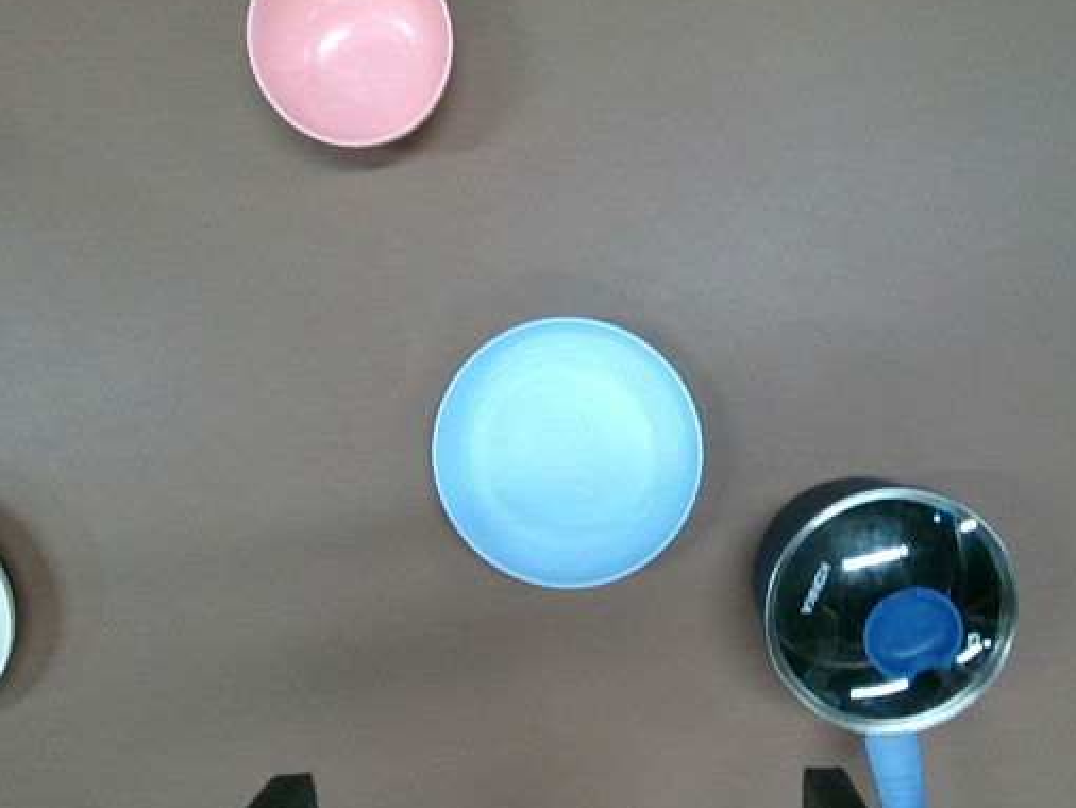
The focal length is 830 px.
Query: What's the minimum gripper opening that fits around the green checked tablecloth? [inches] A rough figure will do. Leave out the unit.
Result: No green checked tablecloth in view
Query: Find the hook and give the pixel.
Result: Not found
